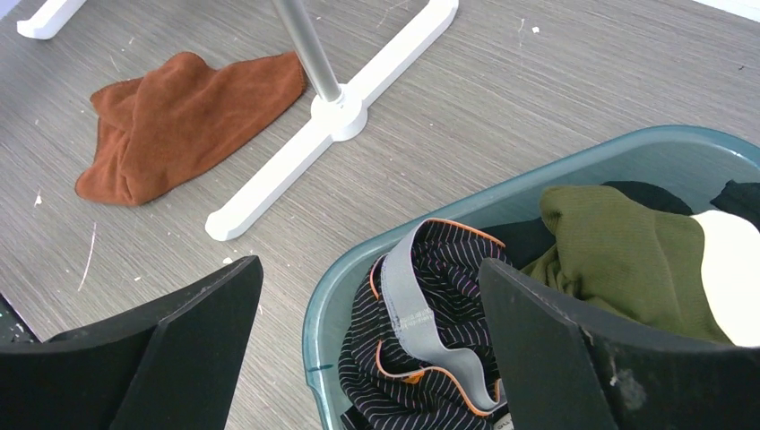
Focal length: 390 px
Input: If this photo were flipped left-to-right, on which side would the teal basket seen at (685,159) appear, left or right?
Output: left
Input: Would the teal basket seen at (685,159) have to move leftward in the picture to reach its centre?
Output: yes
